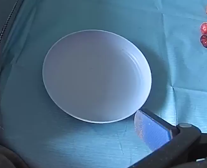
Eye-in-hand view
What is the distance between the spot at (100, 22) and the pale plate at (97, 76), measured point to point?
149 millimeters
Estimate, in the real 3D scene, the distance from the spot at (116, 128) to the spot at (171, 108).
115 millimeters
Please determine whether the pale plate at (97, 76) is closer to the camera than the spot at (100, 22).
Yes
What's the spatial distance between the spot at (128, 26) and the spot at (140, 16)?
51 millimeters
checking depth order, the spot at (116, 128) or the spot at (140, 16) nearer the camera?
The spot at (116, 128)
